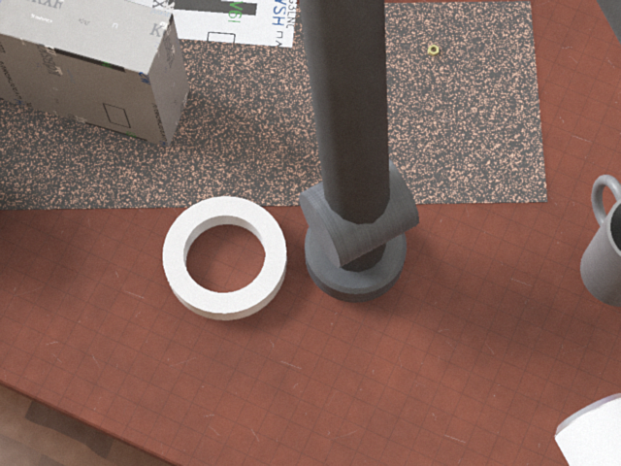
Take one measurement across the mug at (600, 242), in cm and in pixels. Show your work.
Real size ≈ 11.7 cm
Endpoints: (600, 177), (600, 300)
Size in pixels = 300 − 177 = 123 px
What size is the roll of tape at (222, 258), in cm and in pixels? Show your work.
Real size ≈ 11.2 cm
Endpoints: (164, 266), (286, 250)
Size in pixels = √((286 − 164)² + (266 − 250)²) = 123 px
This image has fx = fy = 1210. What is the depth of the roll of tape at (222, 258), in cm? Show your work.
Depth = focal length × real size / size in pixels = 1210 × 11.2 / 123 = 110.2 cm
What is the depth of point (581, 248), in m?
1.14
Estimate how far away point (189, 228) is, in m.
1.12
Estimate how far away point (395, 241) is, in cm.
110.6
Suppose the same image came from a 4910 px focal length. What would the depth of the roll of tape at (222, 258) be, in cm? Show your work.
Depth = focal length × real size / size in pixels = 4910 × 11.2 / 123 = 447.1 cm
